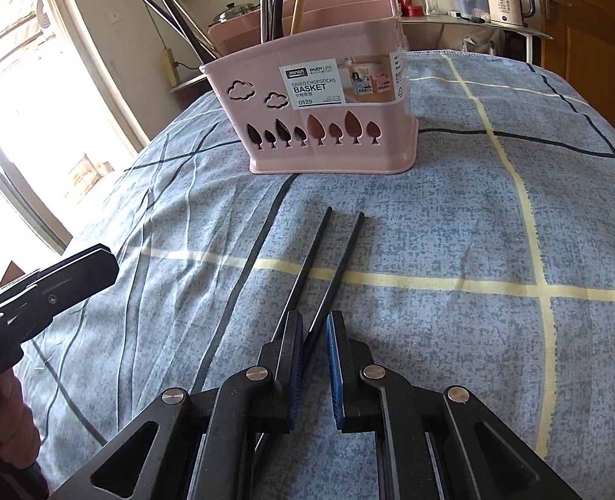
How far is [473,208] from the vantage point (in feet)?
0.467

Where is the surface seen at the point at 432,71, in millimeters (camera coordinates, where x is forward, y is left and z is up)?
(303, -180, 262)

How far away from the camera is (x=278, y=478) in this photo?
0.287 ft

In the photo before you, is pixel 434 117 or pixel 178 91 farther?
pixel 178 91

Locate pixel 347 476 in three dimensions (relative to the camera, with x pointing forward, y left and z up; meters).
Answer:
(0.082, -0.016, -0.093)

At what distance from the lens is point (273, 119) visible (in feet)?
0.618

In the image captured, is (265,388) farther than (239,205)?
No

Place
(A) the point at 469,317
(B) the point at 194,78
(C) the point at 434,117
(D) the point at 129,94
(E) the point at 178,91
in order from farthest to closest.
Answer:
1. (E) the point at 178,91
2. (B) the point at 194,78
3. (D) the point at 129,94
4. (C) the point at 434,117
5. (A) the point at 469,317

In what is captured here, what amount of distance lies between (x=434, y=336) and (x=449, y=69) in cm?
39.5

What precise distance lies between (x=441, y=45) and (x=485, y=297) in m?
1.586

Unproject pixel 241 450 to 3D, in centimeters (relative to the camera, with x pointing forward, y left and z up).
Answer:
(5.1, 1.6, -4.8)

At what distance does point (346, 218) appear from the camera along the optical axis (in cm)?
16.8

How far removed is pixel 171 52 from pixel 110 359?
1.565 meters

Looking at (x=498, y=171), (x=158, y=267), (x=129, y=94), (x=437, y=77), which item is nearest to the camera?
(x=498, y=171)

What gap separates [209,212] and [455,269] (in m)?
0.186

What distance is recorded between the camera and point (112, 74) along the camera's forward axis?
836 mm

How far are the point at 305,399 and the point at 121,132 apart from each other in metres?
1.511

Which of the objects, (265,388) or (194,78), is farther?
(194,78)

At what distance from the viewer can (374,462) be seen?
8.3 cm

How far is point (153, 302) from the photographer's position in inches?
6.75

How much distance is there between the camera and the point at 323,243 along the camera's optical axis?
6.34 inches

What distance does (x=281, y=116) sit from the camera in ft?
0.603

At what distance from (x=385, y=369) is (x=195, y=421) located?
0.200 ft
